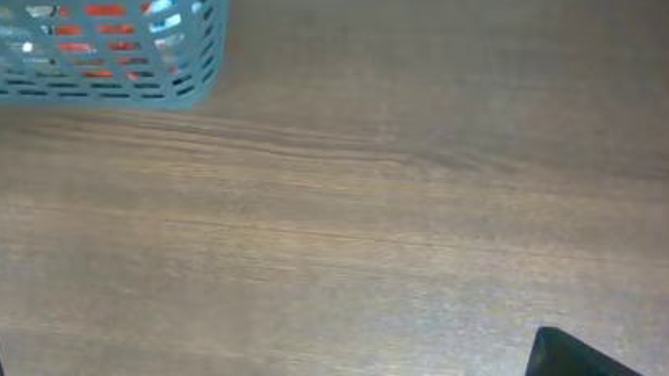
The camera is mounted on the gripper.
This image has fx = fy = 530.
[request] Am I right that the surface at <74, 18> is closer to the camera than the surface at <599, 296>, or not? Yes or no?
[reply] Yes
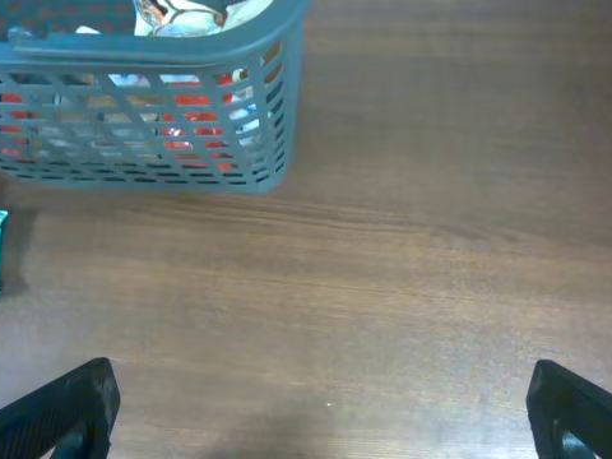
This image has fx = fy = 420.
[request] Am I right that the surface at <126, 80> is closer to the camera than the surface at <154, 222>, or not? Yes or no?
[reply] Yes
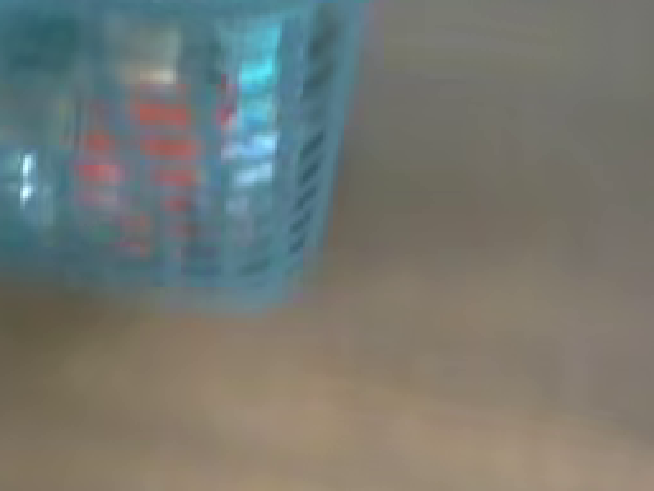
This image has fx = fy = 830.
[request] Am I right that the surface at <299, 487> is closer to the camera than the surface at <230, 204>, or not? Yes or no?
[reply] No
